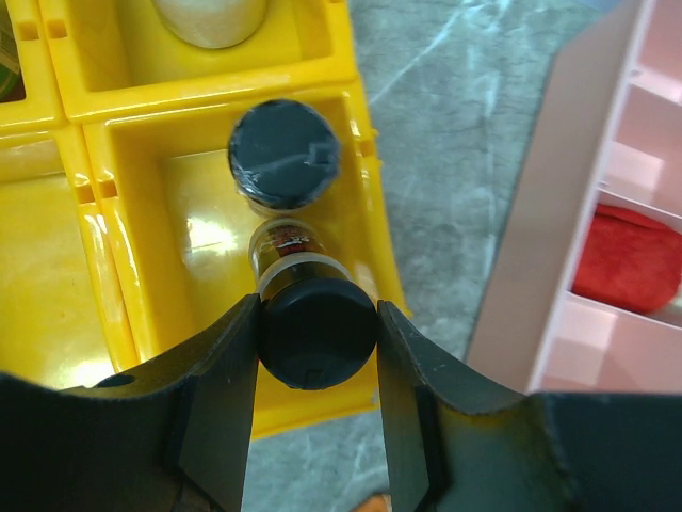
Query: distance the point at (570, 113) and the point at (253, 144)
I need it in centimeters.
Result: 19.4 centimeters
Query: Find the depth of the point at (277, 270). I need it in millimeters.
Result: 153 millimeters
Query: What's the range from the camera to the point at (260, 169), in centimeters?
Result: 15.1 centimeters
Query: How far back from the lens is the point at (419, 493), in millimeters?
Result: 73 millimeters
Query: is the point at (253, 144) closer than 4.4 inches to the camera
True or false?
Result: False
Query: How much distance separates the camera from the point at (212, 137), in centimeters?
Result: 21.5 centimeters
